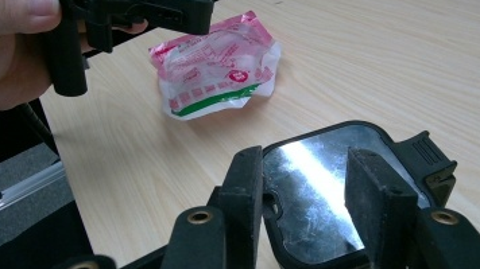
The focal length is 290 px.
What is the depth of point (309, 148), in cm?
15.8
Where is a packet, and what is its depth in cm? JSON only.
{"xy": [216, 67], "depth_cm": 31.6}
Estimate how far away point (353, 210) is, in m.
0.095
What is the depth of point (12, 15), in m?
0.162
